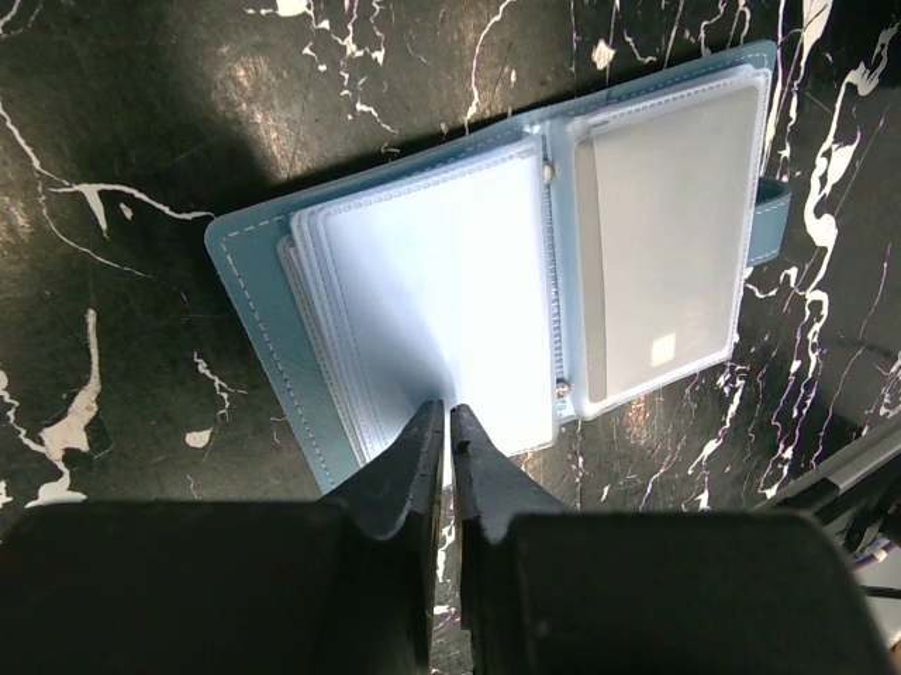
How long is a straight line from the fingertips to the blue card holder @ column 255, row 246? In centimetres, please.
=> 6.5 centimeters
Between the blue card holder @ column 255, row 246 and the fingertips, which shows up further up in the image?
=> the blue card holder @ column 255, row 246
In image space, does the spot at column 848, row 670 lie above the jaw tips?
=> no
